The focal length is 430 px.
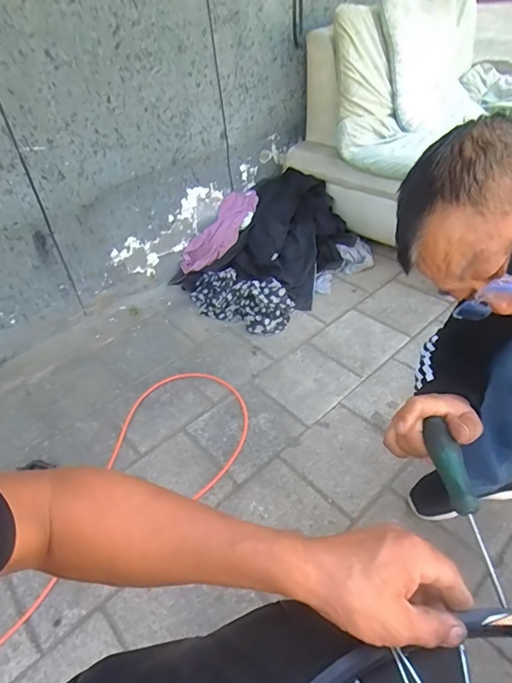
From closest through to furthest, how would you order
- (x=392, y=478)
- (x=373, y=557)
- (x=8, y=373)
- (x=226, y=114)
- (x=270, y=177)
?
(x=373, y=557) < (x=392, y=478) < (x=8, y=373) < (x=226, y=114) < (x=270, y=177)

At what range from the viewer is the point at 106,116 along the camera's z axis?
128.1 cm

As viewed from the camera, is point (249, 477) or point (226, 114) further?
point (226, 114)

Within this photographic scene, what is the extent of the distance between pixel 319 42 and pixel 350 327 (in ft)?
4.40

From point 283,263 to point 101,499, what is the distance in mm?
1255

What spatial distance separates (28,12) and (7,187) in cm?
41.4

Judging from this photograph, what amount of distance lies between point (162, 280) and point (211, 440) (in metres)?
0.71

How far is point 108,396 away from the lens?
1.27 metres

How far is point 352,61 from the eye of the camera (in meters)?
1.77

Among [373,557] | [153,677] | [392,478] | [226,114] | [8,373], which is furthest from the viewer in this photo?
[226,114]

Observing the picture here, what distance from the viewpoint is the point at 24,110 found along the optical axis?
1088 mm

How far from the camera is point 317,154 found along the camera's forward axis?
5.501ft

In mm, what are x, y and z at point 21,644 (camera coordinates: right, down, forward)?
(-457, 591, 841)

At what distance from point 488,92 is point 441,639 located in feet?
8.51

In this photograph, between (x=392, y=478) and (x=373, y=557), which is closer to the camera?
(x=373, y=557)

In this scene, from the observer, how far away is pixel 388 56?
1910mm

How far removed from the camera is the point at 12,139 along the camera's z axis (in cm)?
113.4

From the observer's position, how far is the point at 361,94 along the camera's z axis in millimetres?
1738

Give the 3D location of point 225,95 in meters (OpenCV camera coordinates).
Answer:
(-0.111, -0.910, 1.593)

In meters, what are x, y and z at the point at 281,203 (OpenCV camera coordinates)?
(0.096, -0.526, 1.647)

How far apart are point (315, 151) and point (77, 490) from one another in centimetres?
164.8

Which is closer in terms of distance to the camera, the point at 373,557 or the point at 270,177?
the point at 373,557

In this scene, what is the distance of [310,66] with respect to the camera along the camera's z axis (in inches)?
75.38
